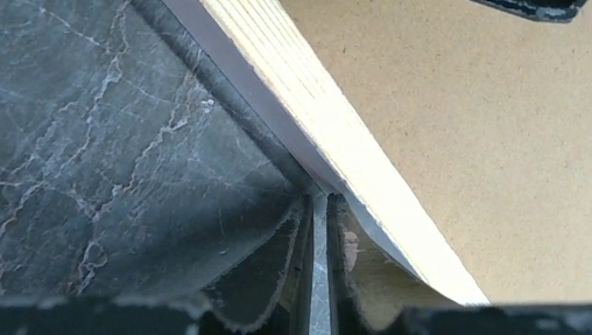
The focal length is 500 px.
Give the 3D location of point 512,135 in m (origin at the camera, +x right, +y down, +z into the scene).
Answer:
(0.085, -0.012, 0.194)

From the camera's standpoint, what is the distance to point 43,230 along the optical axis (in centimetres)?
11.6

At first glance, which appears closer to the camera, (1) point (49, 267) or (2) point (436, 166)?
(1) point (49, 267)

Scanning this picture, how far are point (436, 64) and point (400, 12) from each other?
0.078 ft

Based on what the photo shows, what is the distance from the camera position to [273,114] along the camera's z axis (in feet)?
0.441

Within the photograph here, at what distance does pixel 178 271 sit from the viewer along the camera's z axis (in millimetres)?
136

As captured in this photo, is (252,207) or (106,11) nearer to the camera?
(106,11)

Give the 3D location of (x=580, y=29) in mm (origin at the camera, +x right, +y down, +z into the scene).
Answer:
(123, -59, 206)

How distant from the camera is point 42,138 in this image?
11.2cm

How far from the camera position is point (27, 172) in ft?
0.365

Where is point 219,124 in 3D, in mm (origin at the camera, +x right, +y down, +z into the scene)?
(-20, -11, 133)

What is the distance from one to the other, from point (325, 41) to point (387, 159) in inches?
1.63

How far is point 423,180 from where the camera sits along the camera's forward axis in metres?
0.173

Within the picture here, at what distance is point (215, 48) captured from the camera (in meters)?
0.123

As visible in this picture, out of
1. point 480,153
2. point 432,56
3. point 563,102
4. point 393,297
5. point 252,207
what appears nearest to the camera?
point 393,297

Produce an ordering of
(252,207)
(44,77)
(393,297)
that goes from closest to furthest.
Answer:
1. (393,297)
2. (44,77)
3. (252,207)

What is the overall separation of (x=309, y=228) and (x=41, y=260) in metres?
0.062

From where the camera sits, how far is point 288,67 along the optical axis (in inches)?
5.07

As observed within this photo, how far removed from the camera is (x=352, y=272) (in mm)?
89

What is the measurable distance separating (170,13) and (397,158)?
0.085m

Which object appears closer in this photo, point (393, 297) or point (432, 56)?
point (393, 297)

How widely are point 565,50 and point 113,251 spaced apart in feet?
0.618

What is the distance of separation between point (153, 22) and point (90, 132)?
29mm
